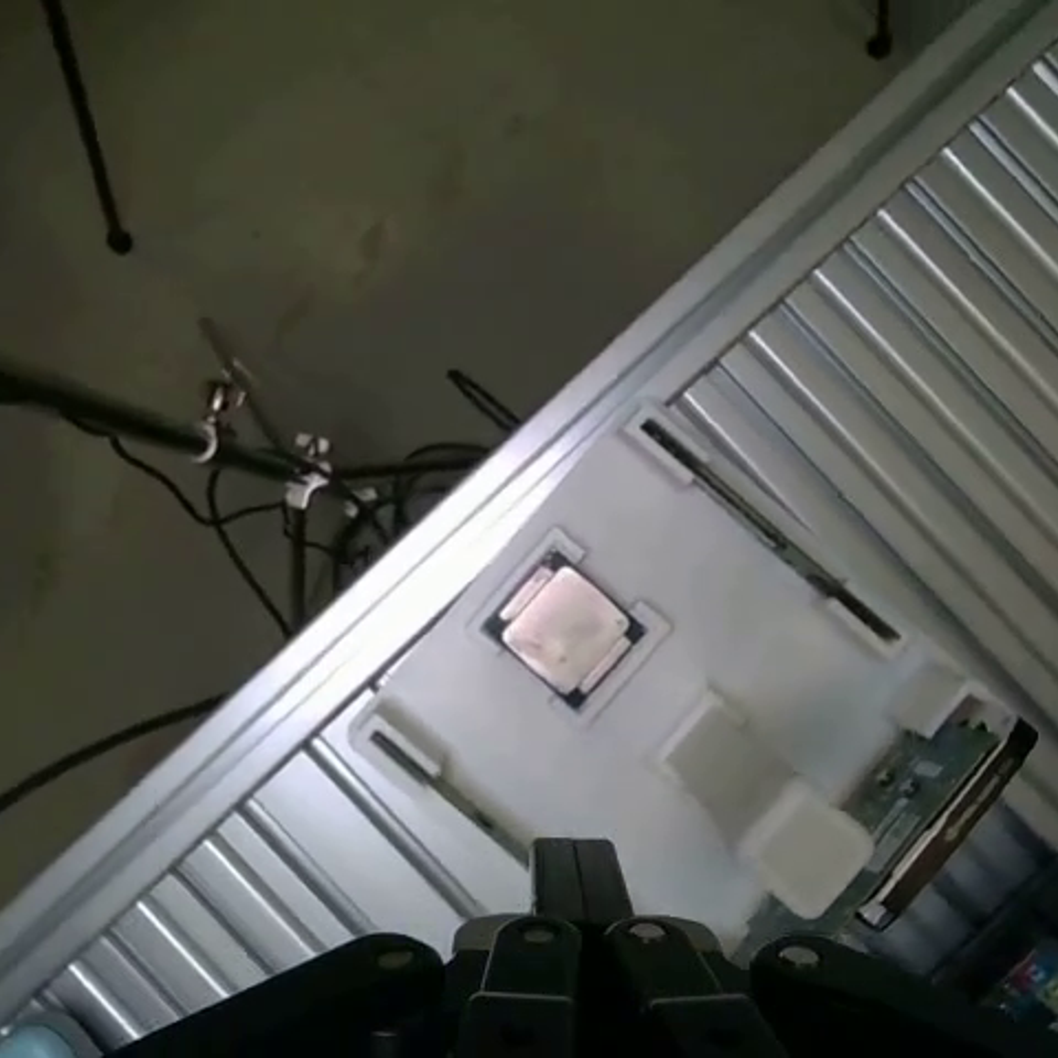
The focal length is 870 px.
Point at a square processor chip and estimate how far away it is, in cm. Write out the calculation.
Location: (558, 622)
Opposite edges: (519, 588), (609, 669)
Apparent span = √((609 - 519)² + (669 - 588)²) = 121 px
True span ≈ 5.0 cm
Distance from the camera = focal length × true span / apparent span = 870 × 5.0 / 121 = 36.0 cm
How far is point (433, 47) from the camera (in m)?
1.28
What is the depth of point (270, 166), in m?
1.27
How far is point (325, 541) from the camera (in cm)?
112.0
